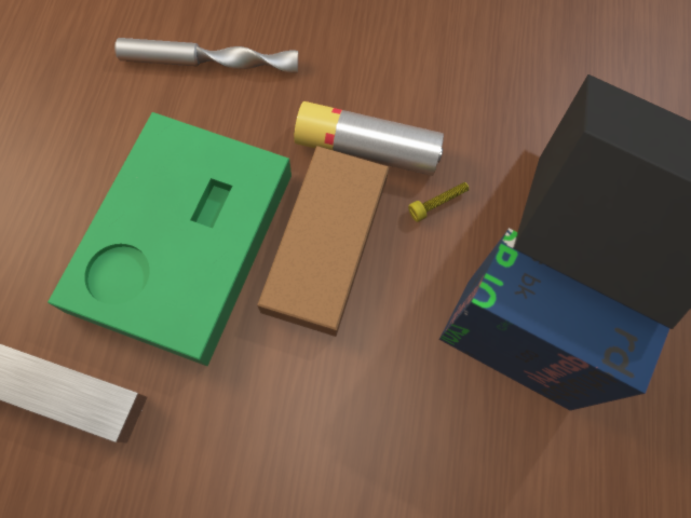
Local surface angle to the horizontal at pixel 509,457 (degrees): 0 degrees
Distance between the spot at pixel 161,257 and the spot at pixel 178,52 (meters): 0.114 meters
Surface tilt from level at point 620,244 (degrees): 49 degrees
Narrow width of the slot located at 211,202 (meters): 0.011 meters
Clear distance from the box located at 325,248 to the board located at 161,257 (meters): 0.009 meters
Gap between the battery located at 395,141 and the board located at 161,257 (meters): 0.013 meters
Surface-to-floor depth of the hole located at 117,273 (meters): 0.004 meters
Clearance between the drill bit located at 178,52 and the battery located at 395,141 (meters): 0.026 meters
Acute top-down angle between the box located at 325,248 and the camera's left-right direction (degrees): 73 degrees
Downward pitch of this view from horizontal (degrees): 71 degrees
